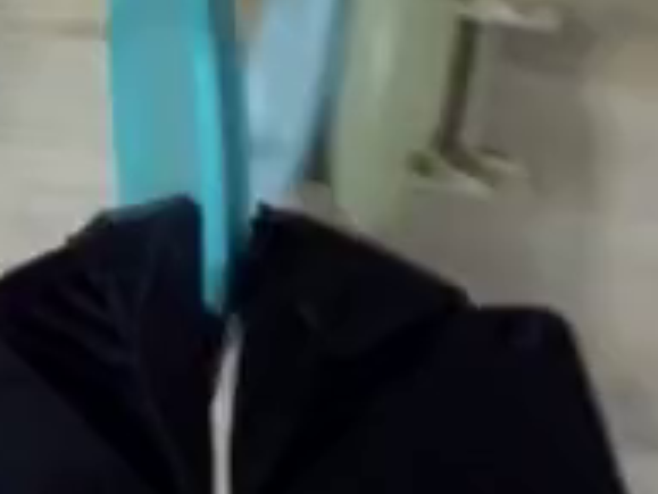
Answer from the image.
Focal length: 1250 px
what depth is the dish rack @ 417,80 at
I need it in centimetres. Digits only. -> 42.5
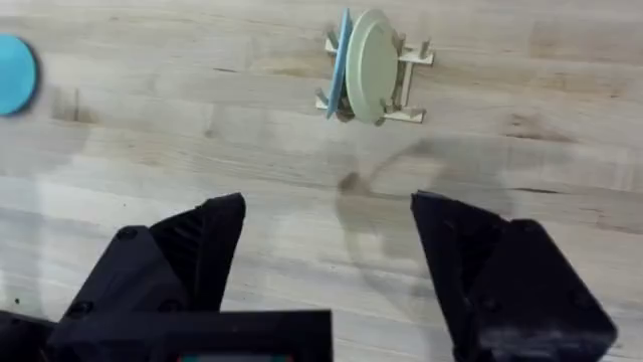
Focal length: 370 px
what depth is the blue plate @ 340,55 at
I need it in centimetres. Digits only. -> 33.4
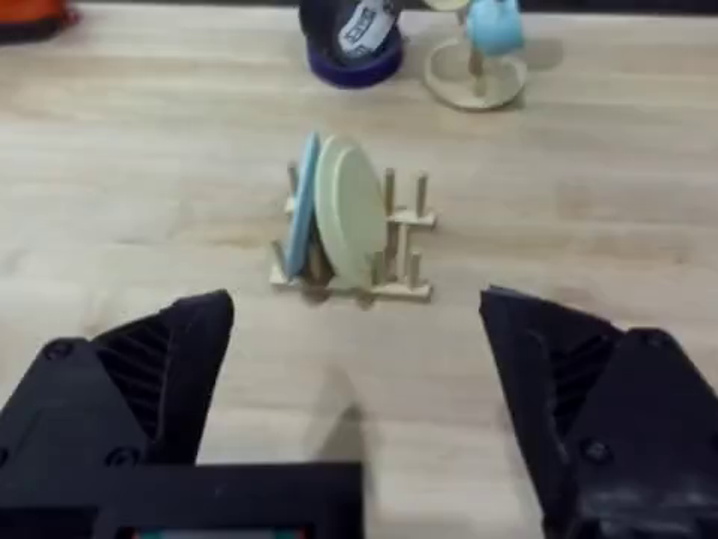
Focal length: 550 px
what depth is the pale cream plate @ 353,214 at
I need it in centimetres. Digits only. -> 38.5
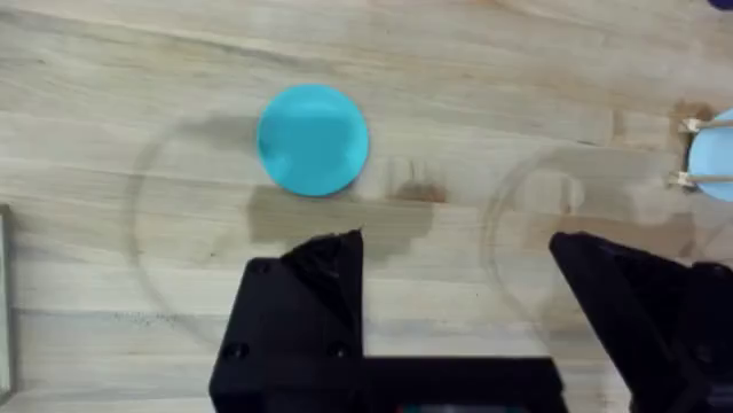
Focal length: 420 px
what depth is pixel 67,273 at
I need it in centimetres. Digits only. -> 40.3
